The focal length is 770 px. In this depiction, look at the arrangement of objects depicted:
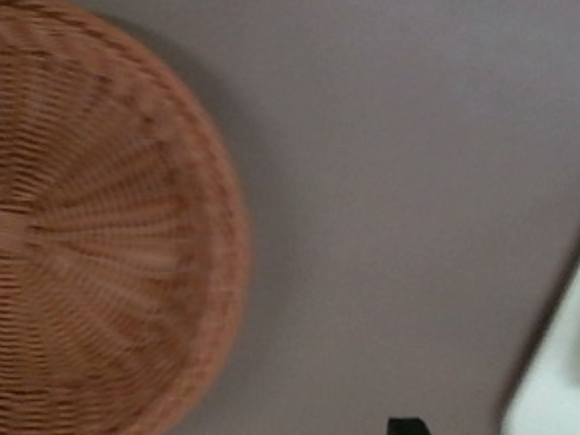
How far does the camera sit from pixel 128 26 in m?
0.409

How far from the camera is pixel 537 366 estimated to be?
0.469m

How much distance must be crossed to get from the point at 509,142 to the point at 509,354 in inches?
5.00

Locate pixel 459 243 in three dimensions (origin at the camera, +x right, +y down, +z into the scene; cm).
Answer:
(9.7, 1.4, 44.7)

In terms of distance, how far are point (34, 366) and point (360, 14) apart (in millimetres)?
276

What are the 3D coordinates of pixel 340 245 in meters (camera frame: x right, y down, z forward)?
(0.029, 0.015, 0.447)

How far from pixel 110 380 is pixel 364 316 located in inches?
5.96

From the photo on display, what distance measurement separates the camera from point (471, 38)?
414 mm

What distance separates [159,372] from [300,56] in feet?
0.633

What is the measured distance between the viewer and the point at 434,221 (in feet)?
1.455

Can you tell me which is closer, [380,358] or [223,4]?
[223,4]

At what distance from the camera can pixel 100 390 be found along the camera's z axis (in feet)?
1.493

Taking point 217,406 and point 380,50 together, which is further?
point 217,406

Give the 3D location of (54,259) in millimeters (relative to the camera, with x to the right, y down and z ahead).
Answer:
(-135, 23, 444)

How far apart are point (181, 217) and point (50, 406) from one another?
5.40 inches

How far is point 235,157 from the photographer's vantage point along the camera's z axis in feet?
1.415

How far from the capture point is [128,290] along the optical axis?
1.468 ft

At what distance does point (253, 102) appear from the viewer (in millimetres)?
423

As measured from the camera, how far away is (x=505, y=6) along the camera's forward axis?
0.409 m

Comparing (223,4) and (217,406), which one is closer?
(223,4)

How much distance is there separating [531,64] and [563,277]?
4.93 inches
